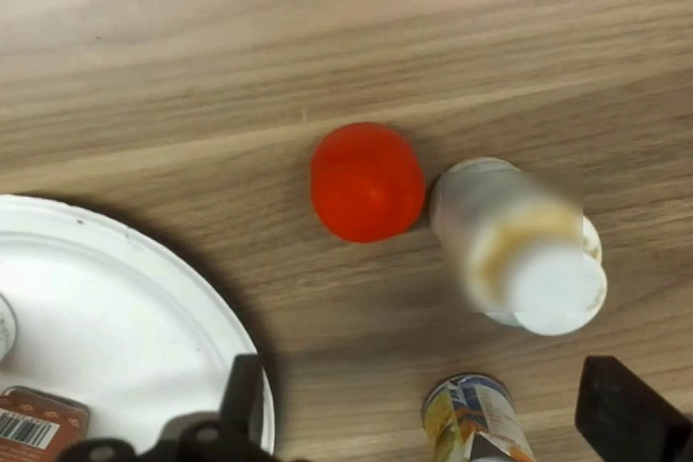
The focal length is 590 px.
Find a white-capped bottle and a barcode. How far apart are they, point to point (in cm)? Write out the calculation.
White-capped bottle: at (522, 249), depth ≈ 16.9 cm
Barcode: at (23, 429), depth ≈ 26.9 cm
Difference in the image plane ≈ 20.5 cm
Depth difference = 26.9 - 16.9 = 10.0 cm
Distance = sqrt(difference in the image plane^2 + depth difference^2) = sqrt(20.5^2 + 10.0^2) = 22.8 cm
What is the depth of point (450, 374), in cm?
28.8
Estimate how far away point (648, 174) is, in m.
0.246
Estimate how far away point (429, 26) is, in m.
0.224
